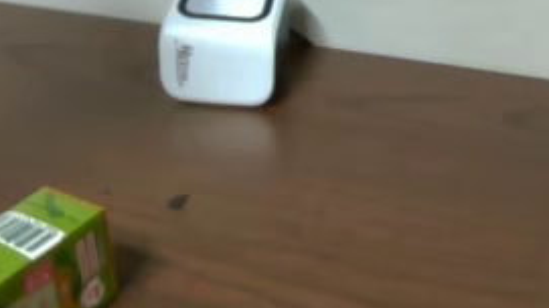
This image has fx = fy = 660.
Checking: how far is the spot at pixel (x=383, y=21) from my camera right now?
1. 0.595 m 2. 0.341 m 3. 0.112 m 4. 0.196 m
1
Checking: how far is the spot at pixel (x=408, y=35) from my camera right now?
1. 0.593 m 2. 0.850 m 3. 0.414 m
1
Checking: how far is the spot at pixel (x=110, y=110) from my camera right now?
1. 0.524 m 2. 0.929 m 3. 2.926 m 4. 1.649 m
1
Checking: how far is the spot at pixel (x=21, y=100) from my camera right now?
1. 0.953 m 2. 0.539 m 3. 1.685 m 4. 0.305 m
2
